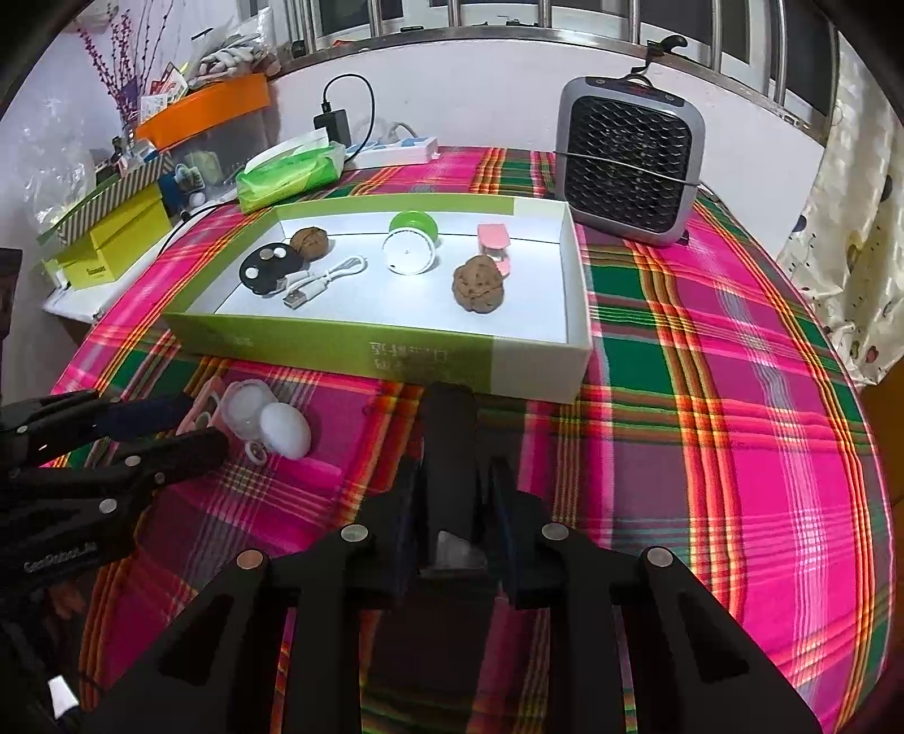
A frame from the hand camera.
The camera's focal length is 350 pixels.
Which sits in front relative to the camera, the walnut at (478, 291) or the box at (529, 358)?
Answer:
the box
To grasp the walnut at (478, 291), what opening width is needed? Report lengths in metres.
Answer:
0.026 meters
